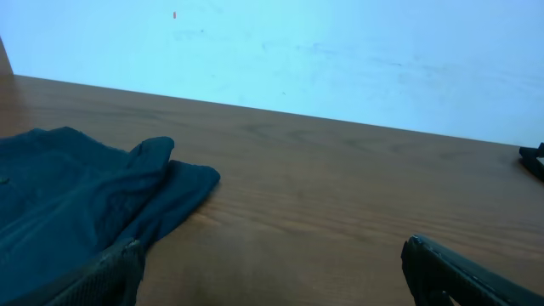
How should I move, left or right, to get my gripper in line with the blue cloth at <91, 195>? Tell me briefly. Left for the blue cloth at <91, 195>.
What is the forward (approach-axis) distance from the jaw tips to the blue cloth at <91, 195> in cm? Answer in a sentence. I'd say 13.2 cm.
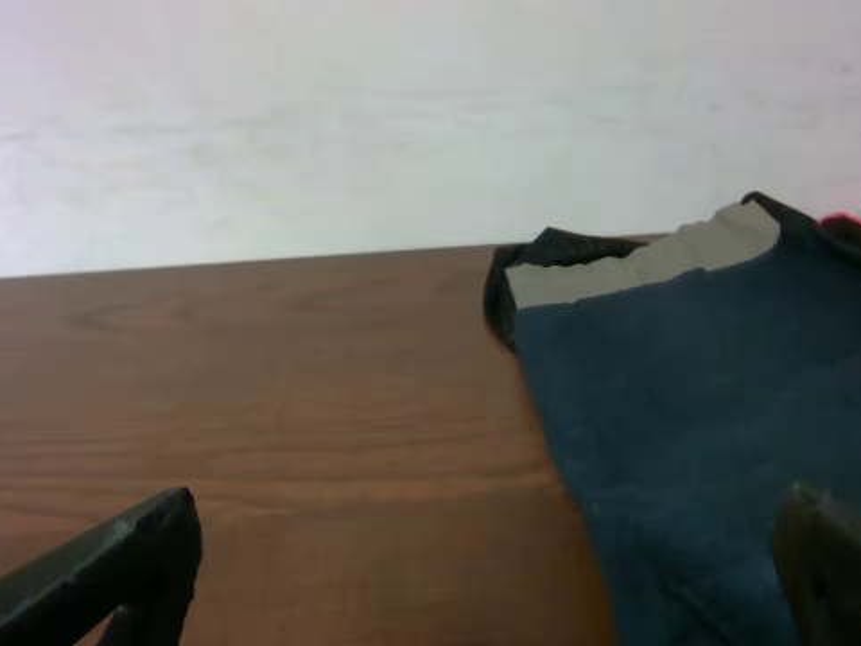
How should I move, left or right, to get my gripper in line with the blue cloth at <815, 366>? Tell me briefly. Right for the blue cloth at <815, 366>.
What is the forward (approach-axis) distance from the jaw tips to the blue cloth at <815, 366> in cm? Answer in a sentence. I'd say 25.0 cm.
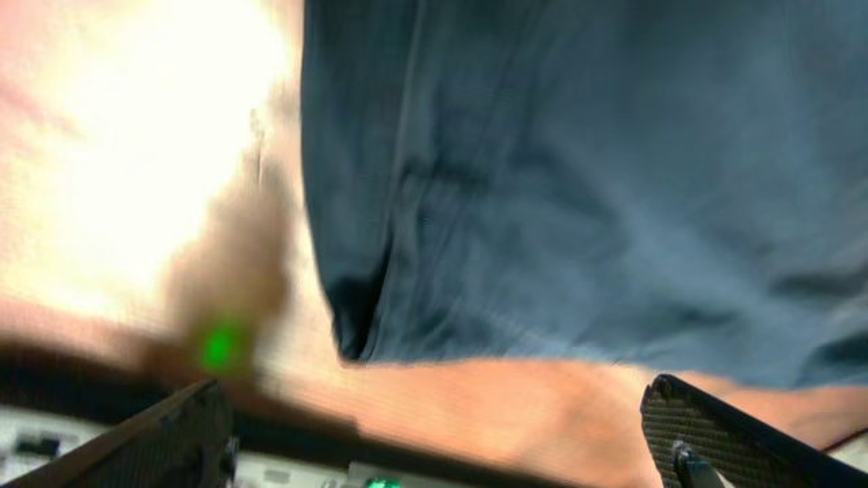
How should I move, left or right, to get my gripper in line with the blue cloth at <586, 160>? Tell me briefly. Right for the blue cloth at <586, 160>.
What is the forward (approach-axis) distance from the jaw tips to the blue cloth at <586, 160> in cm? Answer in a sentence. I'd say 12.5 cm.
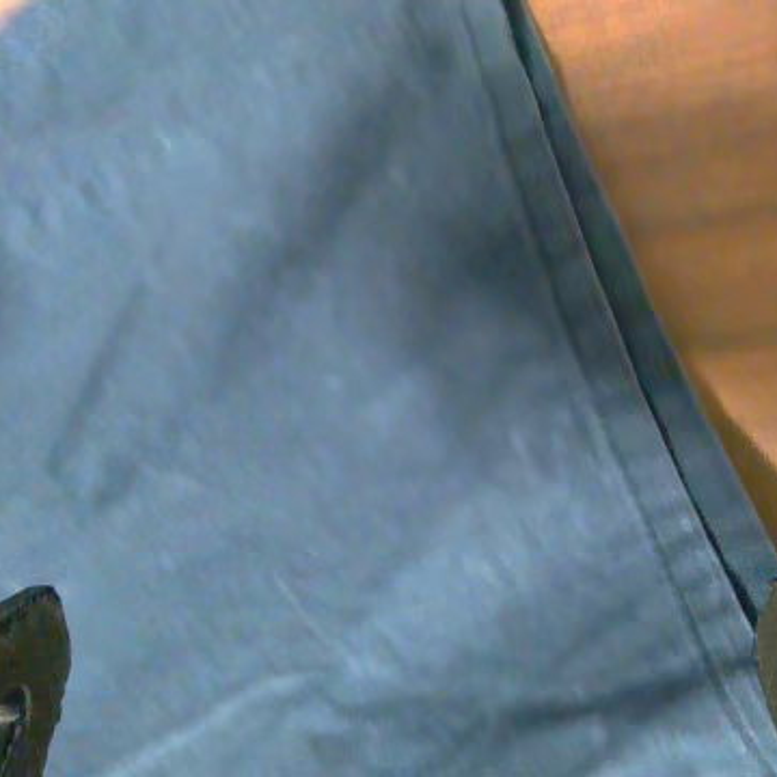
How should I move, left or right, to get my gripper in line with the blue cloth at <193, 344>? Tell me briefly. Left for the blue cloth at <193, 344>.
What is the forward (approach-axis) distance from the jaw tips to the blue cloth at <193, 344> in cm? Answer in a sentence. I'd say 12.1 cm.
